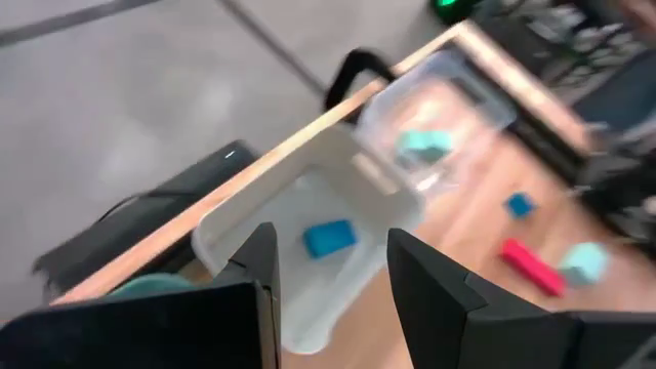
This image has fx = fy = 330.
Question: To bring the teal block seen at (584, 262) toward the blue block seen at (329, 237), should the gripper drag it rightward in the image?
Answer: no

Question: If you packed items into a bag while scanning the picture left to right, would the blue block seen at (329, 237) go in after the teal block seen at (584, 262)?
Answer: no

